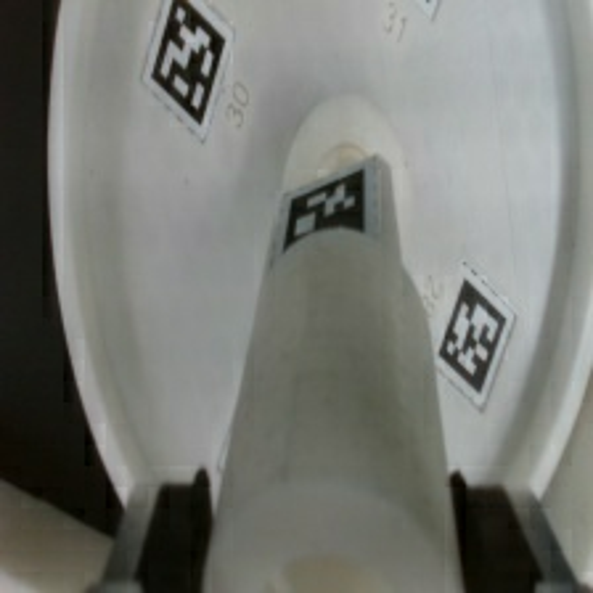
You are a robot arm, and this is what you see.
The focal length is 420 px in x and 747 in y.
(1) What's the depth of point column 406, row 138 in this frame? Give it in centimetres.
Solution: 16.0 cm
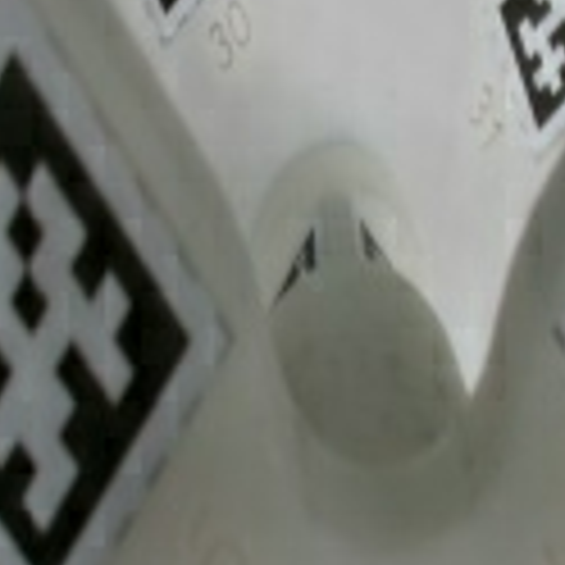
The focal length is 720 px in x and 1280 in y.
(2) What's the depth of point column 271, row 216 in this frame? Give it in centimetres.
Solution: 17.1 cm
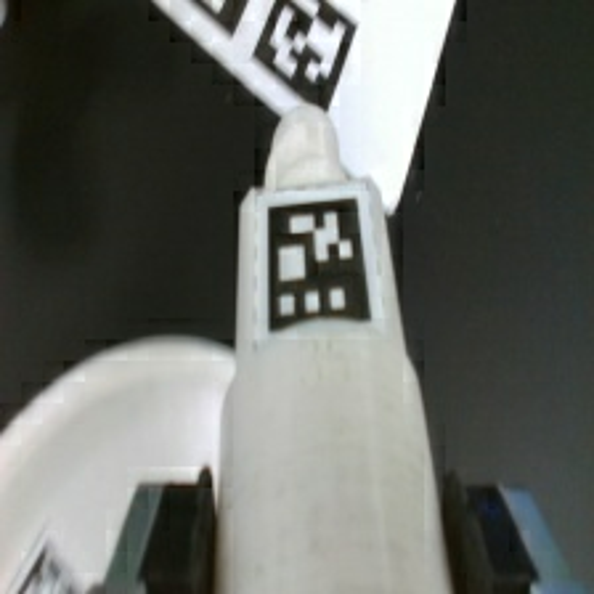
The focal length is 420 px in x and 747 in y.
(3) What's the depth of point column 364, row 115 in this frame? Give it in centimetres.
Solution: 24.4 cm
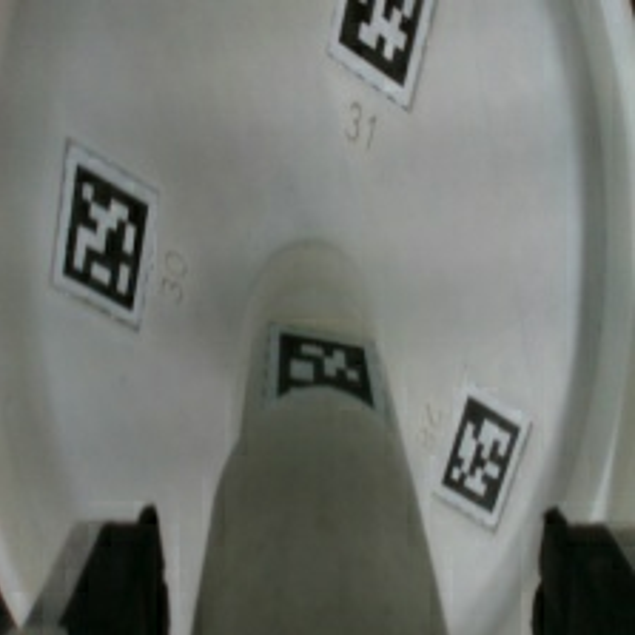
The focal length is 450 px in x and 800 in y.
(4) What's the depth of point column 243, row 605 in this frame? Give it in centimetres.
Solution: 5.9 cm
